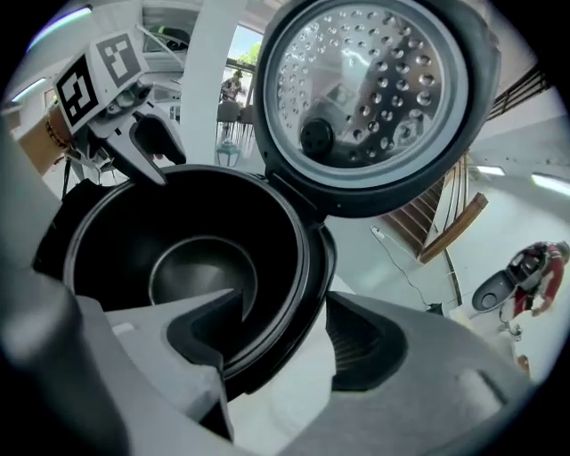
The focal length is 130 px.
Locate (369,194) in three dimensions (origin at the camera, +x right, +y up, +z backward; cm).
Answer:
(8.2, 2.8, -11.1)

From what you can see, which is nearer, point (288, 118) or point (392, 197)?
point (392, 197)

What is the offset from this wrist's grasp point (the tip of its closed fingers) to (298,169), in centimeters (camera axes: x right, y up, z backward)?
(3.0, 12.6, -6.4)

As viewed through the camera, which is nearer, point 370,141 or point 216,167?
point 370,141

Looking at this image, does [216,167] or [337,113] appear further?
[216,167]

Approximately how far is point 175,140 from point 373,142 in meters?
0.256

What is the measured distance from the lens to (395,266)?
1218 millimetres

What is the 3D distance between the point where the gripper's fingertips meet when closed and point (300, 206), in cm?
11.4

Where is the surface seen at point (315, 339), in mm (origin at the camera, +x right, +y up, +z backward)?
(72, -239, -224)

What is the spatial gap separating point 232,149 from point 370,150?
0.353 m

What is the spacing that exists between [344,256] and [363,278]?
0.261m

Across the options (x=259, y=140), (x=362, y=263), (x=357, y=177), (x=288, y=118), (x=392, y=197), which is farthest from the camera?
(x=362, y=263)

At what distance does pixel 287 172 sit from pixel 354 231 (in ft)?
5.053

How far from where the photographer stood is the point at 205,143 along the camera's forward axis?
89.6cm

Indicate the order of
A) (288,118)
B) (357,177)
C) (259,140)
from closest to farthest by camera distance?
(357,177) < (288,118) < (259,140)

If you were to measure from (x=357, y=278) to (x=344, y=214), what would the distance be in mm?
1161

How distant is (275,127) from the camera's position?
6.75 inches

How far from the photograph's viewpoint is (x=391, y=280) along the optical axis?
1.076m

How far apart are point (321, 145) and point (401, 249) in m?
2.101

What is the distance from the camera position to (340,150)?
12.6cm

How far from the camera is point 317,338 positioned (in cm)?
22.6

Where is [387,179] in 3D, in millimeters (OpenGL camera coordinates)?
(93, 39, -96)

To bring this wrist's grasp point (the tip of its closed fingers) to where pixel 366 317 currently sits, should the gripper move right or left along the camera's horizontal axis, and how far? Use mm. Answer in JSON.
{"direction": "right", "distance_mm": 44}

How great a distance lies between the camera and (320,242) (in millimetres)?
132

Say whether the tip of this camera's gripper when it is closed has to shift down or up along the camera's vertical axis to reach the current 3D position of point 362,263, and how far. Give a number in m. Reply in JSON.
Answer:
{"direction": "down", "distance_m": 0.319}

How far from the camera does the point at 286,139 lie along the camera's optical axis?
17.0 centimetres

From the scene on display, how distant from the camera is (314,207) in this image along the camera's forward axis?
0.545 feet
